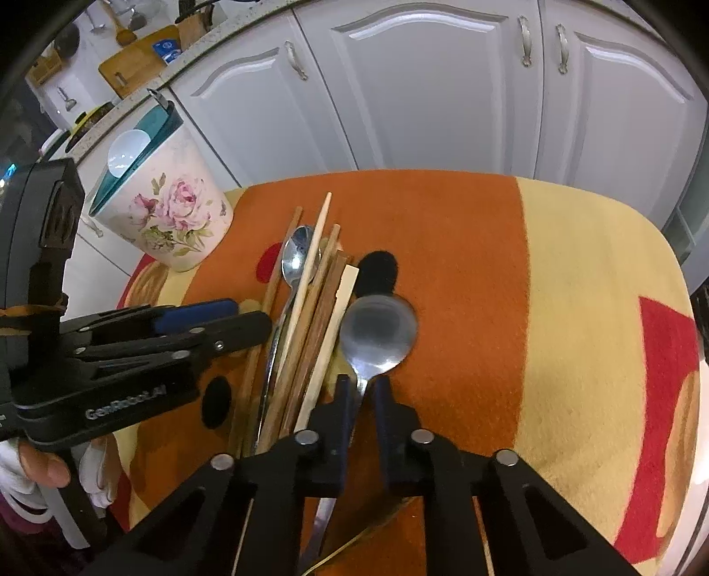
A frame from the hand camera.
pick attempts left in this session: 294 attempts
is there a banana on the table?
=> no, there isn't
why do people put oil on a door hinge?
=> oil cuts down the friction so the hinge moves smoothly and stops squeaking.
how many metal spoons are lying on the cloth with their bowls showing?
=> two spoons
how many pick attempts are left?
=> 294 attempts
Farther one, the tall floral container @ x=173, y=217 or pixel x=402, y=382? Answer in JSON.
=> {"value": "tall floral container @ x=173, y=217"}
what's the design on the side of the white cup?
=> it has pink flowers with green leaves on it.
